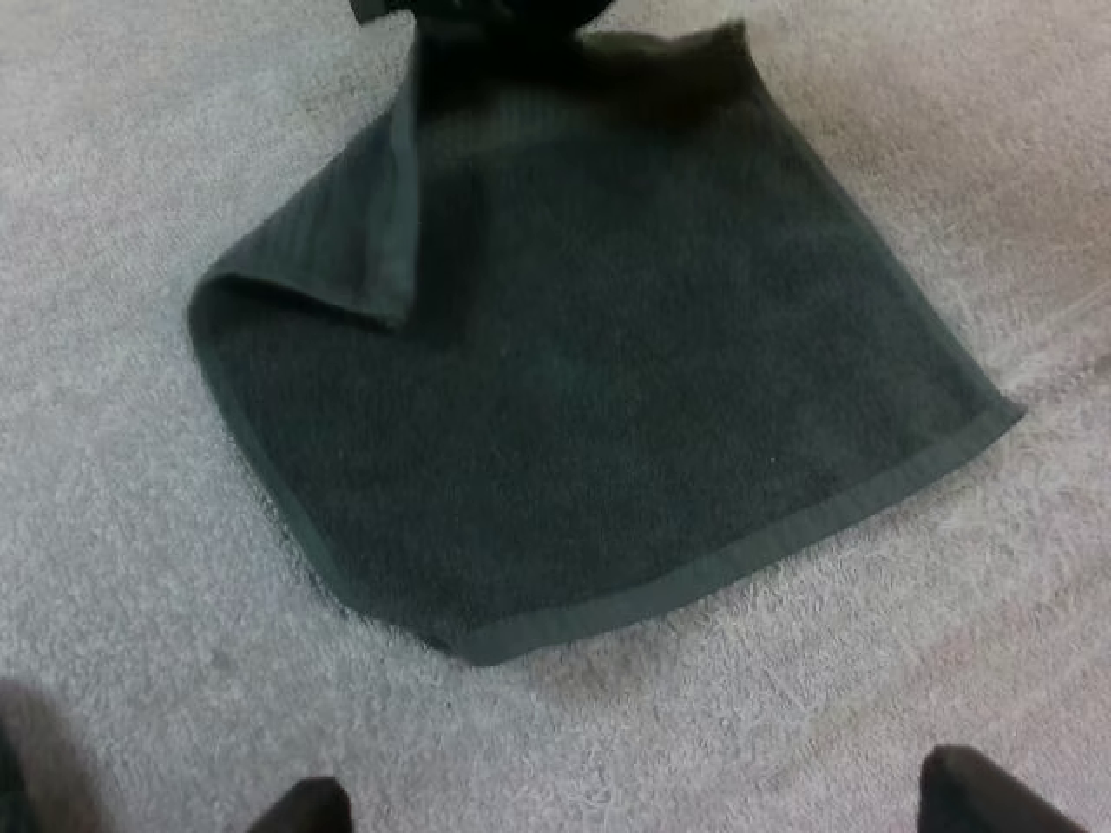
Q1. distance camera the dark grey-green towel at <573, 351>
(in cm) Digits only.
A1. 43.5

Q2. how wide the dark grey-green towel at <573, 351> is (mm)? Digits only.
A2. 276

